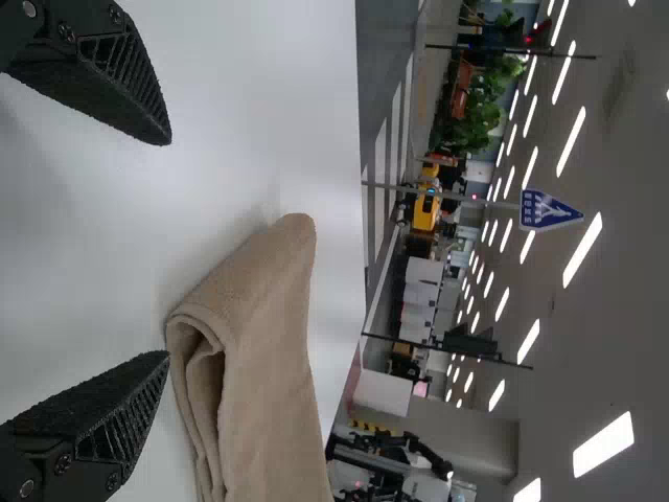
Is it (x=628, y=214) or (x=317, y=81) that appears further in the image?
(x=628, y=214)

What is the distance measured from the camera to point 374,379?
22.441 ft

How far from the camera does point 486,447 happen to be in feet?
20.25

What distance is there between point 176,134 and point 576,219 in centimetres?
364.3

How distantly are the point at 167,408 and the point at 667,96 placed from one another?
5.02 m

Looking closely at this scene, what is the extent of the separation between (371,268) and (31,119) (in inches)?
239.23

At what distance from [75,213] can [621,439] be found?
4406mm

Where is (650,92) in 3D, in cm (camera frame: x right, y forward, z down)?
(322.9, 414.0, -157.5)

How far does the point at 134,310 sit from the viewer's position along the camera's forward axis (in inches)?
9.52

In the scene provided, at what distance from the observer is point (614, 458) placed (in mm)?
3526

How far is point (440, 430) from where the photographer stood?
6477 millimetres

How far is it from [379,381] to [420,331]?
9.798ft

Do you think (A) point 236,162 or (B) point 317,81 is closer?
(A) point 236,162

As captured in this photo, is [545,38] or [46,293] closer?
[46,293]

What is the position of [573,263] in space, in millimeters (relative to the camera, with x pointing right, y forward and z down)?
(3174, 5401, 213)

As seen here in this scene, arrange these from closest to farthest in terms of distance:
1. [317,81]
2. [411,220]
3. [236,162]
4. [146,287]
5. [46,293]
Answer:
[46,293] < [146,287] < [236,162] < [317,81] < [411,220]

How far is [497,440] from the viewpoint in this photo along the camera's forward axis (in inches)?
246.67

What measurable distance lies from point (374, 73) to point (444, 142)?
22.265 ft

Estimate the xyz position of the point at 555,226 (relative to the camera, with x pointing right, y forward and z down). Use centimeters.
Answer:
(176.4, 324.6, -16.4)

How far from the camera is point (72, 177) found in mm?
185

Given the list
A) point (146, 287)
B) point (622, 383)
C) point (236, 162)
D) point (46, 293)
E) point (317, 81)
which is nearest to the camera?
point (46, 293)

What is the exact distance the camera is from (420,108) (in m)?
7.73

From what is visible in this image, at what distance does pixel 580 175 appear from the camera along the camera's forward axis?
5.80 meters
